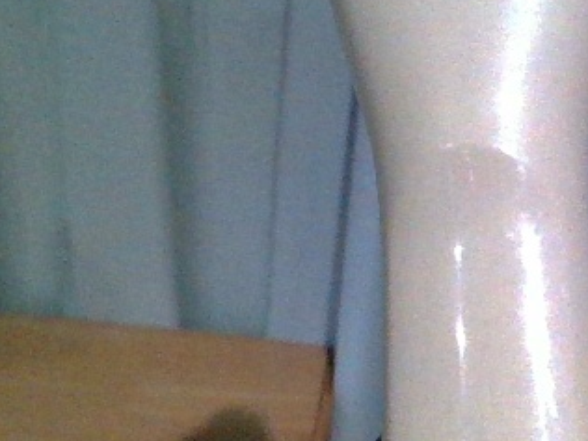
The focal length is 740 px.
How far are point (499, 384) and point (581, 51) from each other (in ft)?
0.122

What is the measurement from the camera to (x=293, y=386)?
70.4 centimetres

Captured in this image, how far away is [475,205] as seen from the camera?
0.231 feet

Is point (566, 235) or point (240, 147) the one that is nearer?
point (566, 235)

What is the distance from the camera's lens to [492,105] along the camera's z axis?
0.073 meters

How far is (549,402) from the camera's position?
0.064 m

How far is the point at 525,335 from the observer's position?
0.215ft

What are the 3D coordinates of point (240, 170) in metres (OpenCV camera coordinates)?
(-0.048, -0.046, 0.721)

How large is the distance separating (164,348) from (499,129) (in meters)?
0.713

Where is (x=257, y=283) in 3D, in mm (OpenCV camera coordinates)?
(-35, 65, 764)

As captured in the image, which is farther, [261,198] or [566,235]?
[261,198]

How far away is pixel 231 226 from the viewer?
745 millimetres

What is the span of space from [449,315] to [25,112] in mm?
706

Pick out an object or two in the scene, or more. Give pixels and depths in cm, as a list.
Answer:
- glossy beige plastic handle (484, 201): 7.0 cm

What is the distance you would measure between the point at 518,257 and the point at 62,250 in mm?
742

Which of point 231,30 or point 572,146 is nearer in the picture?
point 572,146

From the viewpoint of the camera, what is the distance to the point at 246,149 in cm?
71.2

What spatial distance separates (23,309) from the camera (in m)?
0.802
